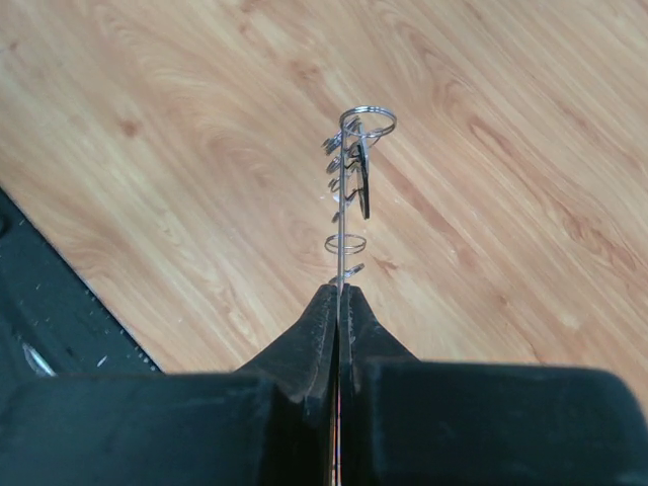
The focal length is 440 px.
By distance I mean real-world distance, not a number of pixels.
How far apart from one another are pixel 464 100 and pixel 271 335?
283 mm

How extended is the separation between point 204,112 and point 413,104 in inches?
7.67

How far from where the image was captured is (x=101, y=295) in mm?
377

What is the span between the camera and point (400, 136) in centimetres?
40.3

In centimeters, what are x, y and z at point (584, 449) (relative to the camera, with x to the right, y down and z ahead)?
(1.8, 1.4, 3.0)

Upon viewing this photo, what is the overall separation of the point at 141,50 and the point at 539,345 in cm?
45.4

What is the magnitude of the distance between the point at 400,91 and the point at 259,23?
14.8 centimetres

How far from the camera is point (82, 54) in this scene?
0.401m

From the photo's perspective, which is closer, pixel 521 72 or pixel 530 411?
pixel 530 411

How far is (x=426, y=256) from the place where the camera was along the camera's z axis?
39.1cm

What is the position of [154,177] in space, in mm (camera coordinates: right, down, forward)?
(-150, -58, 390)

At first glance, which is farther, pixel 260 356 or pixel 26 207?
pixel 26 207

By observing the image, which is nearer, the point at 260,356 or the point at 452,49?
the point at 260,356

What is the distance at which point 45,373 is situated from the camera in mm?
361

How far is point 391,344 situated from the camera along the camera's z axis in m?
0.089

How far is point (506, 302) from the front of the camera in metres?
0.389

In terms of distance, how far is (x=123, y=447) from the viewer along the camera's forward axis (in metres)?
0.032
